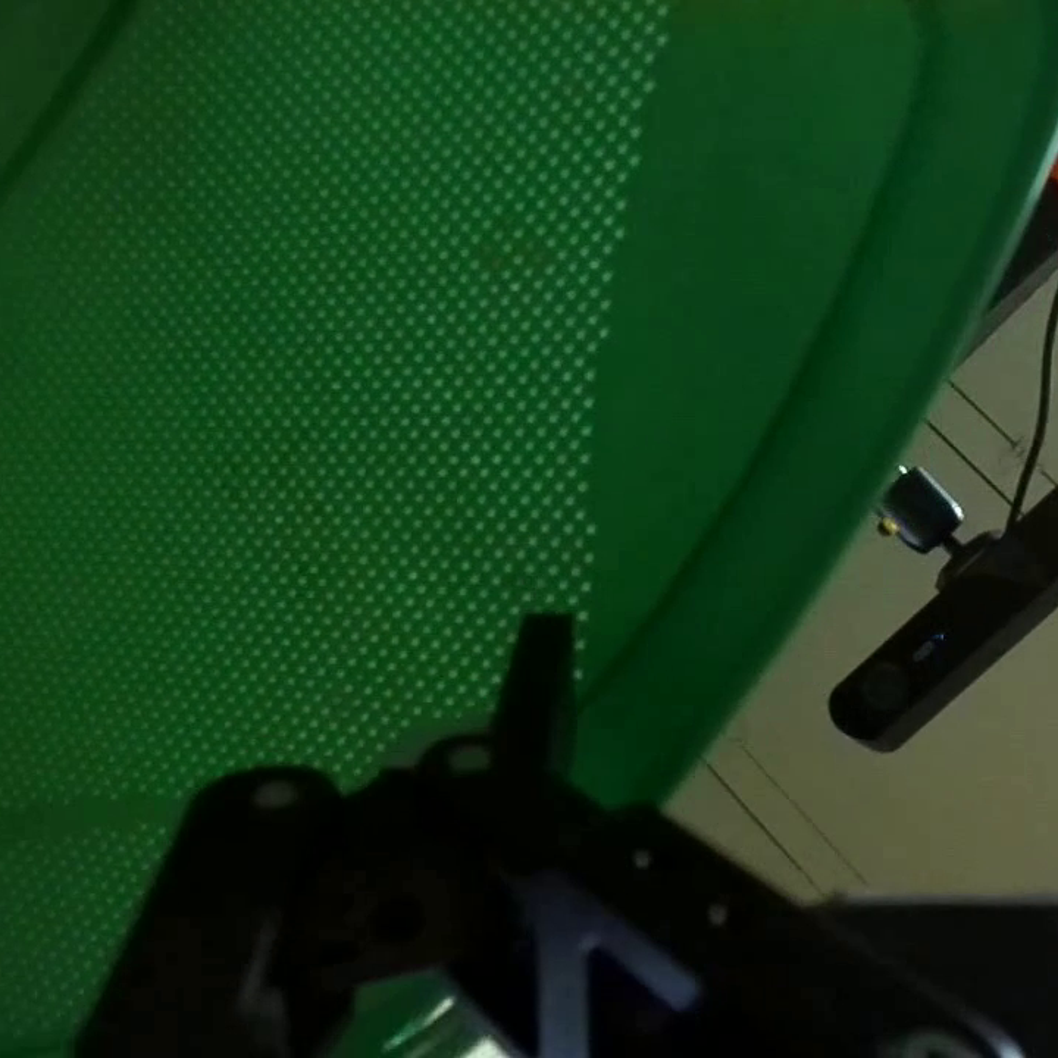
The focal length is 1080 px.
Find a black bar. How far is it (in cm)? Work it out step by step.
Pixel: (1007, 587)
Endpoints: (968, 544), (1038, 623)
Size in pixels = √((1038 - 968)² + (623 - 544)²) = 106 px
True size ≈ 4.2 cm
Depth = focal length × true size / size in pixels = 1080 × 4.2 / 106 = 42.8 cm
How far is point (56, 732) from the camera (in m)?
0.206
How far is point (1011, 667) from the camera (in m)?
1.122
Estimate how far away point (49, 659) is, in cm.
20.8
